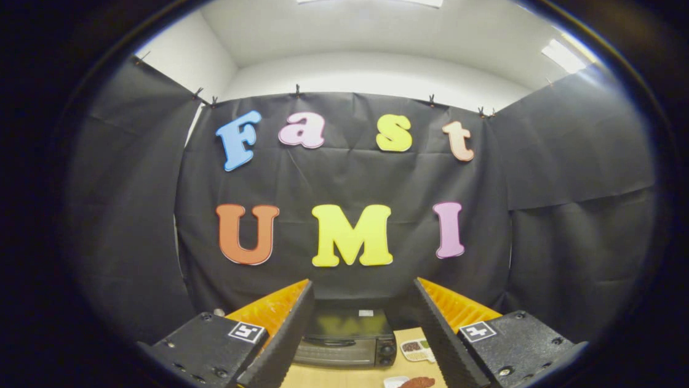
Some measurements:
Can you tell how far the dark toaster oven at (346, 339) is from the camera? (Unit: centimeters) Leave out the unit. 38.3
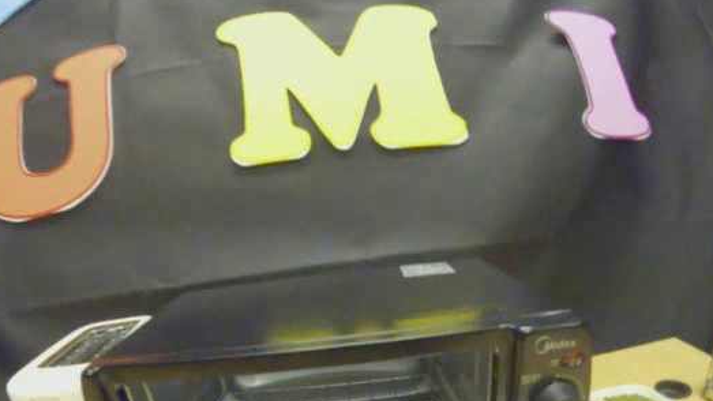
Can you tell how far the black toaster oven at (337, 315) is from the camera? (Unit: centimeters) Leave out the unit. 28.8
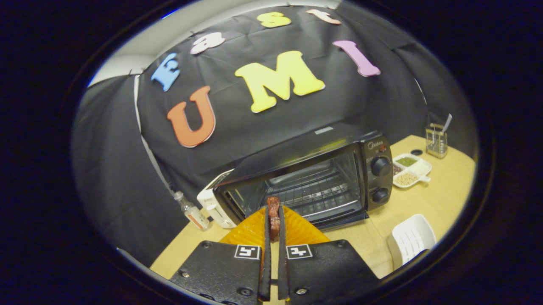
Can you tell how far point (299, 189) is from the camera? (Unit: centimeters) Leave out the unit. 39.4
